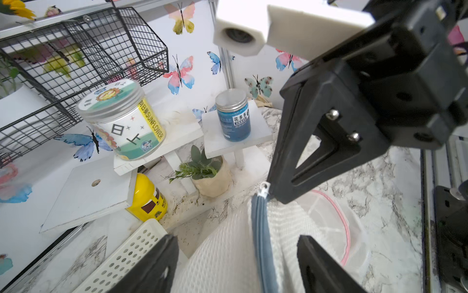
<question>Is the jar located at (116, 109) inside a full-height crop that spans from the image's right edge to the gripper?</question>
<answer>no</answer>
<question>Would at least one of these be false in the camera view: 'the jar is left of the gripper', 'the gripper is right of the jar'?</question>
<answer>no</answer>
